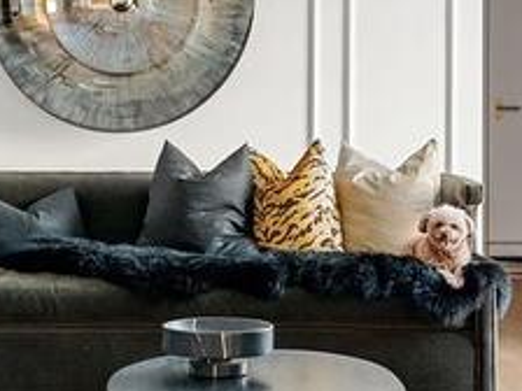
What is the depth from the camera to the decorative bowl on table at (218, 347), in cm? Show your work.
Edge pixels: (162, 347), (274, 347)
Real span across the line of sight ≈ 28.2 cm
Span in the image = 274 - 162 = 112 px
Focal length ≈ 1510 px
Depth = focal length * real span / span in the image = 1510 * 28.2 / 112 = 380.2 cm
